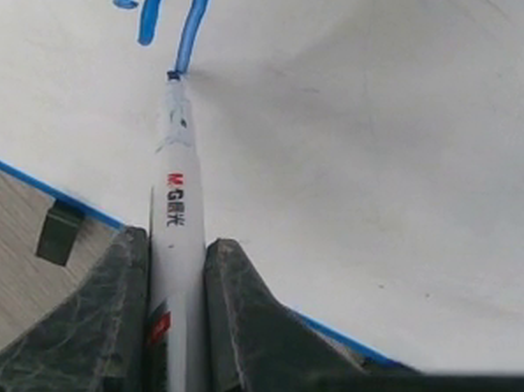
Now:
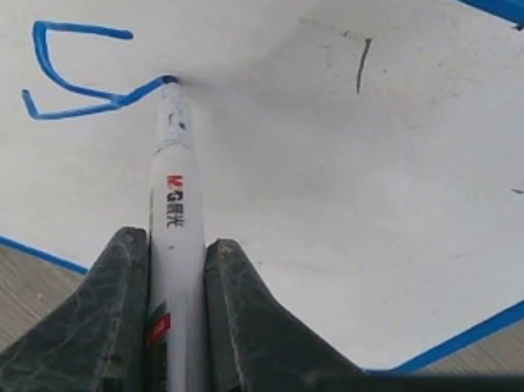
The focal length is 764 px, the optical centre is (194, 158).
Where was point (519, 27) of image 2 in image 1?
out of view
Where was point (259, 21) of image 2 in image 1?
out of view
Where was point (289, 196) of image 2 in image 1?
[504, 237]
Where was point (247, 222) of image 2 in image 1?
[435, 255]
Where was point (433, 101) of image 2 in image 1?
out of view
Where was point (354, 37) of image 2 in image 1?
out of view
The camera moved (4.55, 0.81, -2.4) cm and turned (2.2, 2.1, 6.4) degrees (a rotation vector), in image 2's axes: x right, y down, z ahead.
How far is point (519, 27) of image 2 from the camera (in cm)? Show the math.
Same point in image 1: out of view, so can't triangulate
Estimated depth ≈ 14.0 cm
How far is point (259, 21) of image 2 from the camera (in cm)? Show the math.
Same point in image 1: out of view, so can't triangulate
Estimated depth ≈ 16.0 cm
